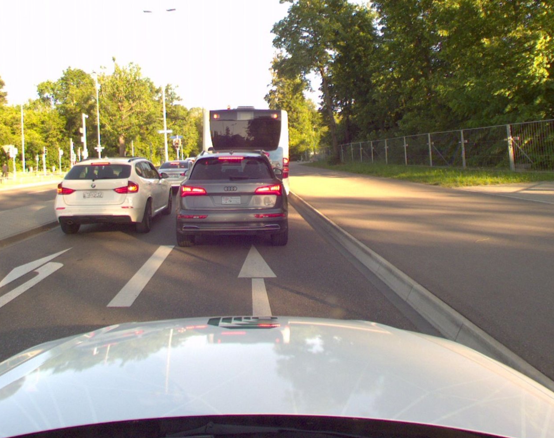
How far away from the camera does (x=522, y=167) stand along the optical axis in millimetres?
16933

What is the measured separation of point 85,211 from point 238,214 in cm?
309

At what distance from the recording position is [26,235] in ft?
26.9

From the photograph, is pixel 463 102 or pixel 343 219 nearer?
pixel 343 219

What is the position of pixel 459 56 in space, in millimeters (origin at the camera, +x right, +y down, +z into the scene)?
(9337, -8280, 22045)

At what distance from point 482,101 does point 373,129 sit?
19.2m

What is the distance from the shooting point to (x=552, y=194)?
1135 centimetres

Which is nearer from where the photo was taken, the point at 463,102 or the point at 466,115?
the point at 463,102

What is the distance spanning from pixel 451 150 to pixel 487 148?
2697mm

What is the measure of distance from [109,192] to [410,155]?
2413 centimetres

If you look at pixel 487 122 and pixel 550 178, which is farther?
pixel 487 122

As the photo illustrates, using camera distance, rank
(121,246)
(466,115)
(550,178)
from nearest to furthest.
(121,246) < (550,178) < (466,115)

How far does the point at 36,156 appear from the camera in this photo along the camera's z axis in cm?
7064

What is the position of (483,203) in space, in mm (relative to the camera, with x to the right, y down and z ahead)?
(4683, -414, 10350)

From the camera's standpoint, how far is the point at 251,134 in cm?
1224

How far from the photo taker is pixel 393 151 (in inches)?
1215

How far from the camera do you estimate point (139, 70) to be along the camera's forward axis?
65.2 metres

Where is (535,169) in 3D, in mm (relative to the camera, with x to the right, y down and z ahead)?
(9397, -1893, 16621)

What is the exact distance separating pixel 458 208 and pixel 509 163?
10434 mm

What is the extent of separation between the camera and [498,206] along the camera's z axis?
9.66m

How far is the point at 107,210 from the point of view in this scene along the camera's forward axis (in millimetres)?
7695

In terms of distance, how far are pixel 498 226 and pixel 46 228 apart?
8.69m

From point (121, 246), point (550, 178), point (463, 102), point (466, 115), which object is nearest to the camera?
point (121, 246)
